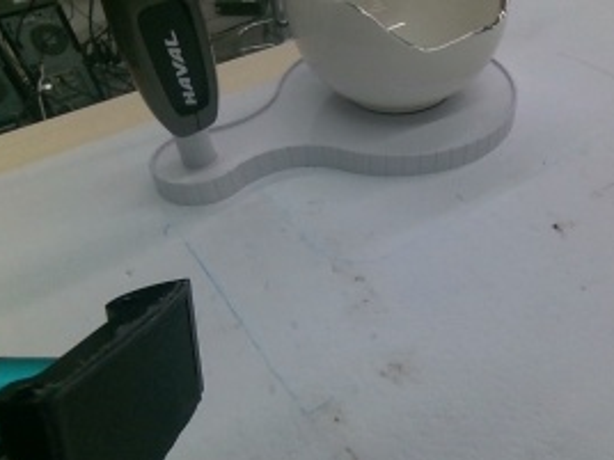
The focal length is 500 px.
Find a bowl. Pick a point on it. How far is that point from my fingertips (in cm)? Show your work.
Where the fingertips would meet: at (425, 307), depth ≈ 11.4 cm
Bowl: at (397, 51), depth ≈ 27.0 cm
Forward = object depth − fingertip depth = 27.0 − 11.4 = 15.6 cm
Right of the fingertips ≈ -0.2 cm
Down from the fingertips ≈ -12.9 cm
Total distance = √(forward² + right² + down²) = √(15.6² + (-0.2)² + (-12.9)²) = 20.2 cm
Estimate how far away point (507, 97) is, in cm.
34.4
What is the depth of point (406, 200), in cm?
29.3
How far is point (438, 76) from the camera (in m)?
0.288
